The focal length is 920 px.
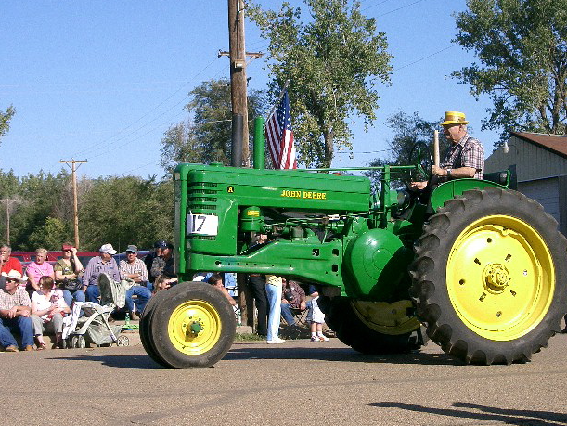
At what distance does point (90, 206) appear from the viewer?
7807 centimetres

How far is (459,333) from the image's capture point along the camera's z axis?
28.4 feet

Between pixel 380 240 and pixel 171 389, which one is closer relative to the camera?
pixel 171 389

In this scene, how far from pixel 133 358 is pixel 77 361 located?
628 mm

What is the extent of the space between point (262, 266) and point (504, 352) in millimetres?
2458

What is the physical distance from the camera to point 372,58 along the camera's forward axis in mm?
47864

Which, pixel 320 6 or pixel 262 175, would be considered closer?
pixel 262 175

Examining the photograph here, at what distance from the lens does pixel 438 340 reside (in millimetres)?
8658

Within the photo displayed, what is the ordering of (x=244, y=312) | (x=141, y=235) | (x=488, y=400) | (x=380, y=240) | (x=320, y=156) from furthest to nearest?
1. (x=141, y=235)
2. (x=320, y=156)
3. (x=244, y=312)
4. (x=380, y=240)
5. (x=488, y=400)

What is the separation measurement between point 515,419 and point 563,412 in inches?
16.2

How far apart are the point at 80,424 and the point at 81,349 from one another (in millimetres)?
8246

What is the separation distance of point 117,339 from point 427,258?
7.13 meters

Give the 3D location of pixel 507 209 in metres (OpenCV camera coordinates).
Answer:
(2.20, -0.04, 9.02)

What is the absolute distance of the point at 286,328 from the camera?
56.1ft

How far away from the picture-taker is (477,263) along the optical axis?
29.7ft

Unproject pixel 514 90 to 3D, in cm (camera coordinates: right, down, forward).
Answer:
(1231, -652, 4893)

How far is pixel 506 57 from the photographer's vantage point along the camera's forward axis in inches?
1997

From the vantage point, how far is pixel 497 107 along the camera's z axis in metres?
50.4

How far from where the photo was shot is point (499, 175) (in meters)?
9.76

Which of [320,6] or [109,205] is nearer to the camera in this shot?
[320,6]

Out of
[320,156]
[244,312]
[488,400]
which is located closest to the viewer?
[488,400]

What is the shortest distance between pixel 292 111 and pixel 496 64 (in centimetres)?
1280

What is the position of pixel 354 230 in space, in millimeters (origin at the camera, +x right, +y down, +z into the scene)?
(739, 182, 9496)
